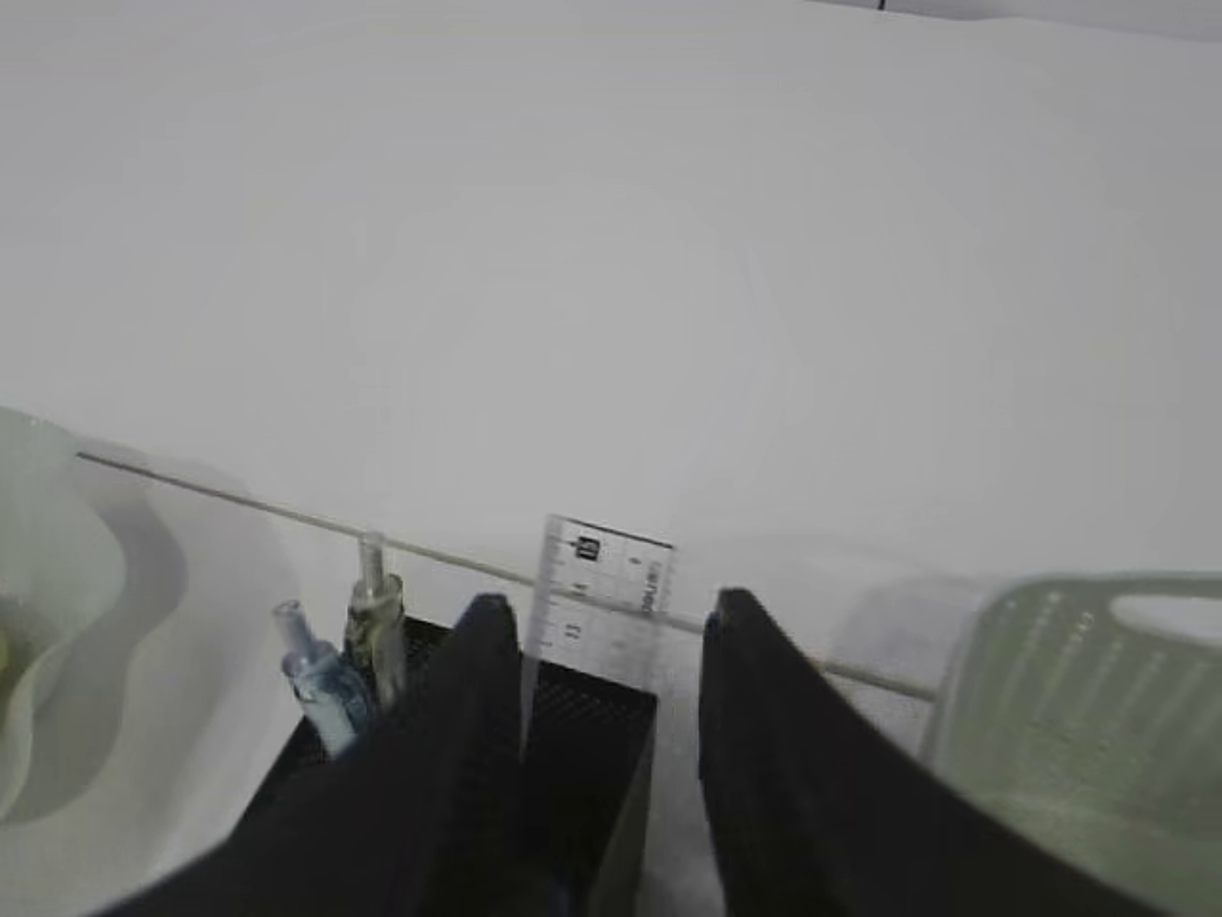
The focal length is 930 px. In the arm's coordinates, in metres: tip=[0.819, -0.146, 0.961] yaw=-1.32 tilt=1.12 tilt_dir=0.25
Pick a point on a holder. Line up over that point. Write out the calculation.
Holder: pixel (592, 763)
Spot straight below the gripper: (602, 827)
Error right in the picture ≈ -0.002 m
Error up in the picture ≈ 0.013 m
Picture right, in the arm's axes = (cos(yaw), sin(yaw)) = (cos(-1.32), sin(-1.32)) = (0.248, -0.969)
Picture up, in the arm's axes = (-sin(yaw), cos(yaw)) = (0.969, 0.248)
Move = error right × picture right + error up × picture up = -0.002 × (0.248, -0.969) + 0.013 × (0.969, 0.248) = (0.012, 0.005) m
Goal = tip + move = (0.819, -0.146) + (0.012, 0.005) = (0.831, -0.141) m
Distance to move = √(0.012² + 0.005²) = 0.013 m
Lined up already (within 0.02 m)? 0.013 < 0.02, so yes
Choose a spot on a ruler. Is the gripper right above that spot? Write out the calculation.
Ruler: pixel (604, 597)
Spot straight below the gripper: (602, 827)
Error right in the picture ≈ 0.001 m
Error up in the picture ≈ 0.041 m
Picture right, in the arm's axes = (cos(yaw), sin(yaw)) = (cos(-1.32), sin(-1.32)) = (0.248, -0.969)
Picture up, in the arm's axes = (-sin(yaw), cos(yaw)) = (0.969, 0.248)
Move = error right × picture right + error up × picture up = 0.001 × (0.248, -0.969) + 0.041 × (0.969, 0.248) = (0.040, 0.009) m
Goal = tip + move = (0.819, -0.146) + (0.040, 0.009) = (0.859, -0.137) m
Distance to move = √(0.040² + 0.009²) = 0.041 m
Lined up (within 0.02 m)? 0.041 ≥ 0.02, so no
